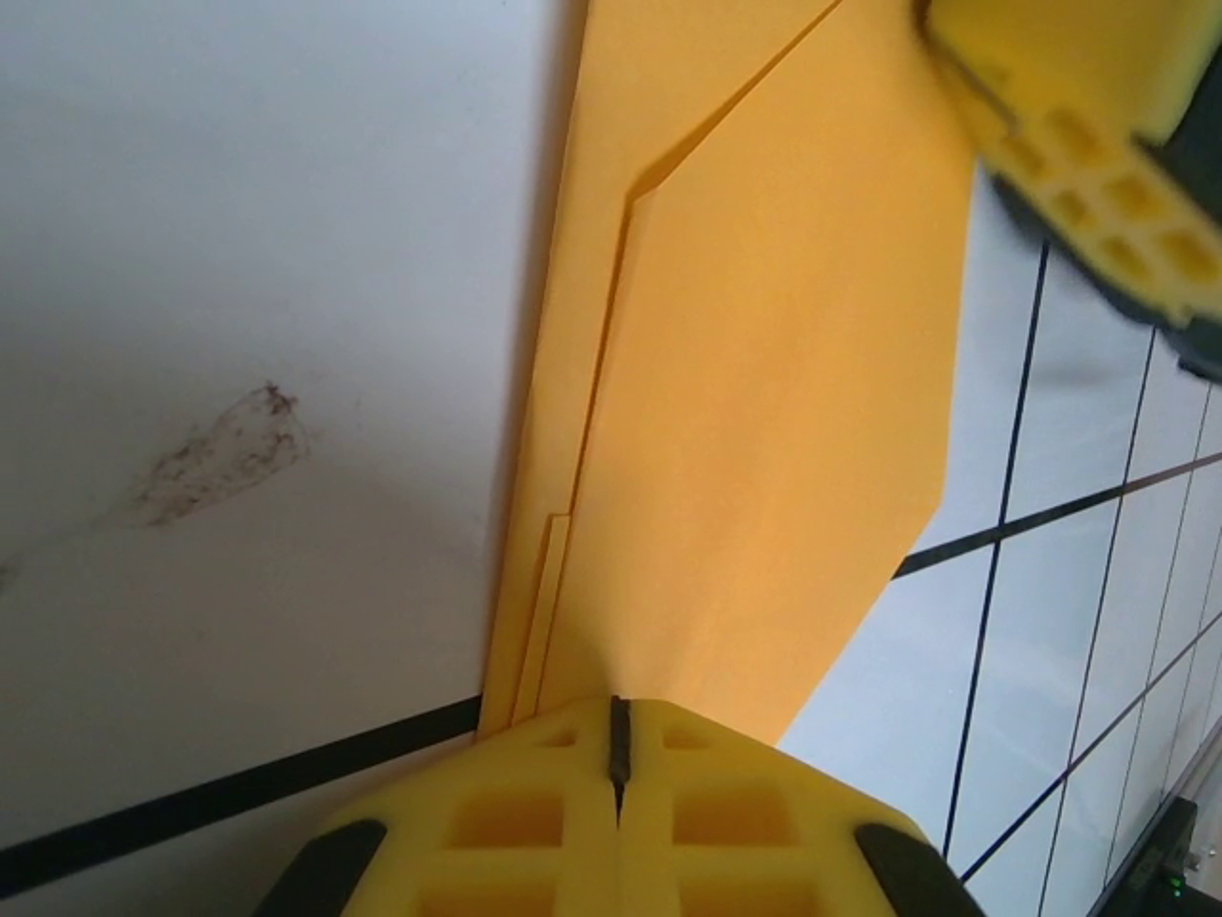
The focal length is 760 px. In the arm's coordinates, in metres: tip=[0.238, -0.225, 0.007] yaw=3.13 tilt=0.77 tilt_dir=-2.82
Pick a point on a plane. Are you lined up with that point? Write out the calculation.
Plane: at (764, 383)
Spot straight below the gripper: (603, 728)
Offset right in the picture ≈ 0.026 m
Offset up in the picture ≈ 0.042 m
Picture right, in the arm's axes = (cos(yaw), sin(yaw)) = (cos(3.13), sin(3.13)) = (-1.000, 0.012)
Picture up, in the arm's axes = (-sin(yaw), cos(yaw)) = (-0.012, -1.000)
Move = offset right × picture right + offset up × picture up = 0.026 × (-1.000, 0.012) + 0.042 × (-0.012, -1.000) = (-0.027, -0.042) m
Target = tip + move = (0.238, -0.225) + (-0.027, -0.042) = (0.211, -0.267) m
Length of the move = √((-0.027)² + (-0.042)²) = 0.050 m
Lined up (within 0.02 m)? 0.050 ≥ 0.02, so no
